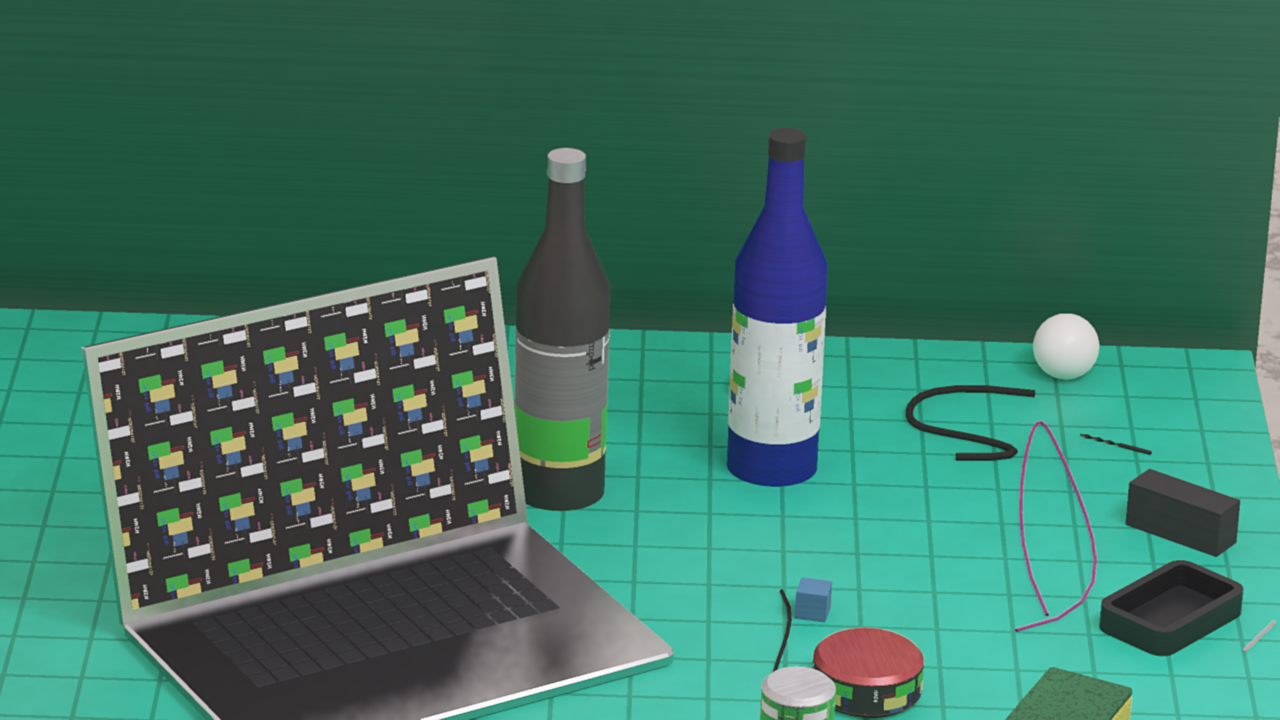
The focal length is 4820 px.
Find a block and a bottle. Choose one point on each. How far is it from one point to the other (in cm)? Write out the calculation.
Block: pixel (1182, 512), depth ~ 391.0 cm
Bottle: pixel (562, 351), depth ~ 387.8 cm
Gap across the image ~ 51.9 cm
Depth gap = 391.0 - 387.8 = 3.2 cm
Total distance = sqrt(gap across the image**2 + depth gap**2) = sqrt(51.9**2 + 3.2**2) = 52.0 cm
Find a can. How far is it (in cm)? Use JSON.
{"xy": [871, 671], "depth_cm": 365.4}
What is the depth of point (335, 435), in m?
3.801
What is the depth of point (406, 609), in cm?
376.3
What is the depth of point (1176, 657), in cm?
375.7
